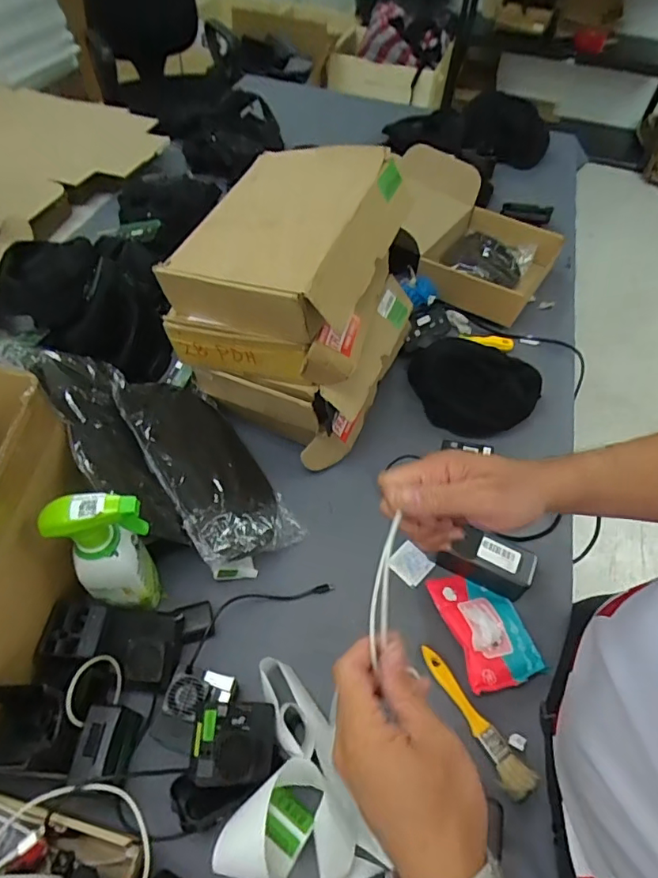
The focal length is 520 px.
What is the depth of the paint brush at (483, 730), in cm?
57.9
